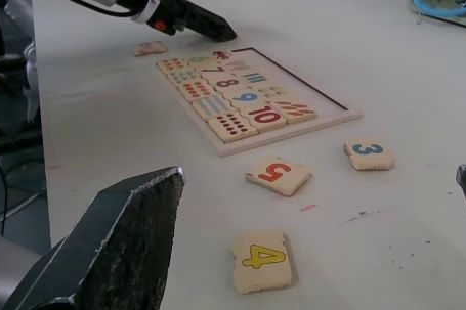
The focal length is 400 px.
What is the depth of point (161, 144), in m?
0.290
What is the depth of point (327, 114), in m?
0.328
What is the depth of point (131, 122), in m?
0.318
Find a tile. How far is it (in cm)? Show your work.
Pixel: (263, 268)
Edge pixels: (234, 264), (289, 257)
Apparent size = sqrt((289 - 234)**2 + (264 - 257)**2) = 55 px
True size ~ 2.6 cm
Distance from the camera = focal length * true size / apparent size = 400 * 2.6 / 55 = 18.9 cm
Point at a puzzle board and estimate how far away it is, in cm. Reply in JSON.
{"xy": [247, 103], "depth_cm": 33.6}
